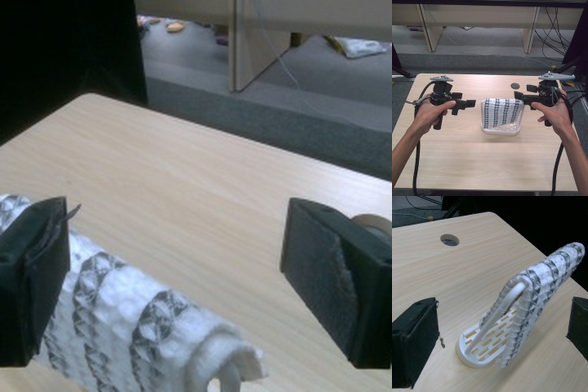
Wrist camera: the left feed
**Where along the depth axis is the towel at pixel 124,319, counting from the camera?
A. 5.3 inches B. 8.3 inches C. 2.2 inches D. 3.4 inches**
A. 5.3 inches

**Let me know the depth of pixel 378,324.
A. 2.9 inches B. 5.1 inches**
A. 2.9 inches

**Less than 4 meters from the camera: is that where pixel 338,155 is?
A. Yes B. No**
A. Yes

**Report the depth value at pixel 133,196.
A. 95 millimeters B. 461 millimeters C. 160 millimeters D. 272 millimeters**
B. 461 millimeters

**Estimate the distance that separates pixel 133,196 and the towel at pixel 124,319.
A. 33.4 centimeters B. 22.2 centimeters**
A. 33.4 centimeters

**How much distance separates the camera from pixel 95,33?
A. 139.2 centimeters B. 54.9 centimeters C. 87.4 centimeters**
A. 139.2 centimeters

